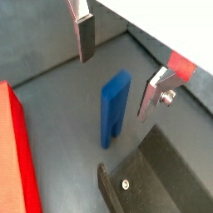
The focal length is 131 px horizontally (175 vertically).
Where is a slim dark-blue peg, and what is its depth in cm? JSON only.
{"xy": [114, 108], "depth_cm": 15.3}
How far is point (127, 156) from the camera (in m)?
0.209
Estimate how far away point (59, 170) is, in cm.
19.8
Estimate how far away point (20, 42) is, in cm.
25.4
